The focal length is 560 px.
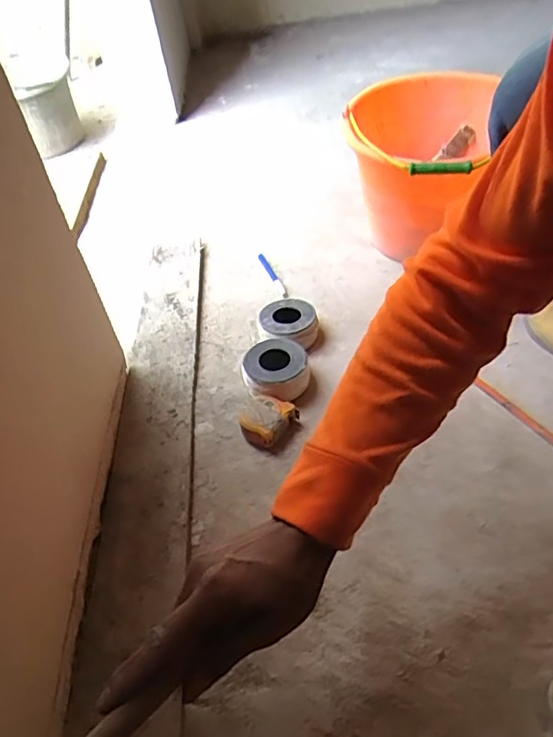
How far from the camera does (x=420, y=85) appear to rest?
3.009ft

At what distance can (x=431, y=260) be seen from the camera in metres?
0.415

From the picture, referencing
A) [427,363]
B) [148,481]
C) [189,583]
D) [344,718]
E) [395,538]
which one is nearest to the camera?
[189,583]

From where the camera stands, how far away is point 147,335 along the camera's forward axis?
858 mm

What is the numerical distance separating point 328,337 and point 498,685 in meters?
0.486

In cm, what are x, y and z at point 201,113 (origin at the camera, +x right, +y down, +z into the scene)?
(-19.5, -66.5, 146.1)

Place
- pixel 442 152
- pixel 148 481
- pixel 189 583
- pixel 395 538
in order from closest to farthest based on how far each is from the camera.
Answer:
pixel 189 583 < pixel 395 538 < pixel 148 481 < pixel 442 152

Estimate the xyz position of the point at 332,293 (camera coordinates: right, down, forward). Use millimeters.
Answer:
(89, -118, 883)

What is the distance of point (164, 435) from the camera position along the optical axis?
2.364 feet

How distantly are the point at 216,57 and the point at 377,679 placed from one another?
75.23 inches

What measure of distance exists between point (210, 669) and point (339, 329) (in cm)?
56.1

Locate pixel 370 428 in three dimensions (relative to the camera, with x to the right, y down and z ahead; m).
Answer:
(0.069, 0.044, 0.415)

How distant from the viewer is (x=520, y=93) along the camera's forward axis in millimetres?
428

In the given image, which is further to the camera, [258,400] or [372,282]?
[372,282]

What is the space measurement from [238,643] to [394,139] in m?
0.826

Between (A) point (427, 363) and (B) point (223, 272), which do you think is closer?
(A) point (427, 363)

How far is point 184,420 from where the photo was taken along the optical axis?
73.2 centimetres

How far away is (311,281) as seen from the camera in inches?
36.44

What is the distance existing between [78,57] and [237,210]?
2.701ft

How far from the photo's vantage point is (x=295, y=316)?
2.701 ft

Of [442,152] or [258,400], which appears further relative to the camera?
[442,152]

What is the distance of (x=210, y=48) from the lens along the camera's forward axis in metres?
1.806

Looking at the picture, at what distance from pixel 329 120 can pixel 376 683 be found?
1.236 metres
